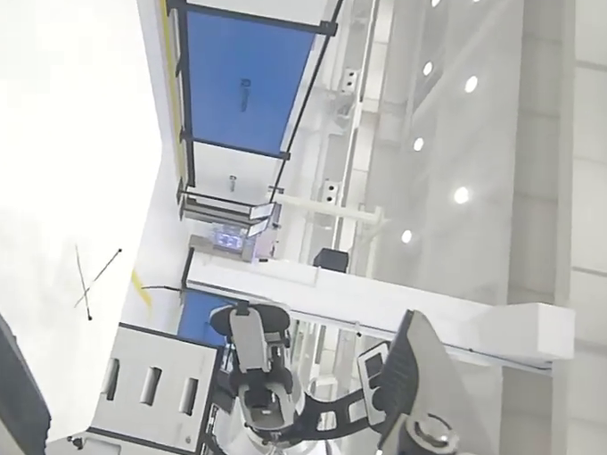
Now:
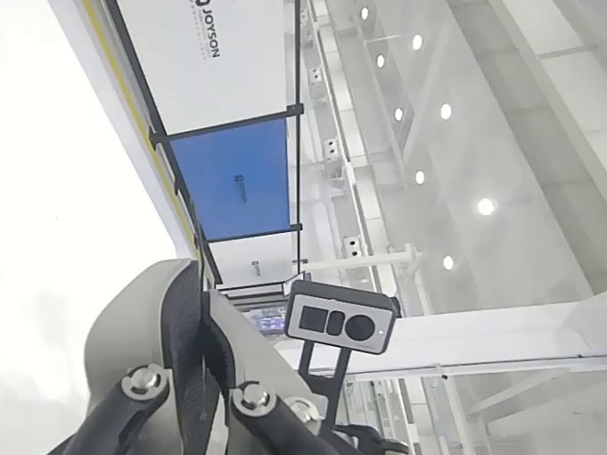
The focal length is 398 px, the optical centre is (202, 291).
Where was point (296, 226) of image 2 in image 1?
[284, 154]
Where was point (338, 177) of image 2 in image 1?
[344, 114]
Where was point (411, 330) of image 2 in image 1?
[348, 286]
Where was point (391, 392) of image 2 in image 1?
[311, 333]
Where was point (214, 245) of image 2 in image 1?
[198, 146]
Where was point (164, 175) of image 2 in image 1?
[170, 49]
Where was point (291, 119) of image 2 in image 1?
[320, 35]
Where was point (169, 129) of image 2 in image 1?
out of view
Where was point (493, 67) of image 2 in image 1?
[532, 55]
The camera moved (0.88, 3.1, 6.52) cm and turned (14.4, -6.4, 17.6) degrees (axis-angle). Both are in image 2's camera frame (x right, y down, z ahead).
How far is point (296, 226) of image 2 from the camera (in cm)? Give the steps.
In image 1: (284, 154)
Lens distortion: small
Without the rotation = (284, 154) rotated by (-14.4, 6.4, -17.6) degrees = (295, 232)
Disparity in y = 232 - 226 = 6 px, too small to triangulate
Depth: about 354.0 cm
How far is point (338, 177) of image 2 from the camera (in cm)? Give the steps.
In image 1: (344, 114)
Lens distortion: small
Without the rotation = (344, 114) rotated by (-14.4, 6.4, -17.6) degrees = (337, 180)
Disparity in y = 180 - 177 = 3 px, too small to triangulate
Depth: about 602.7 cm
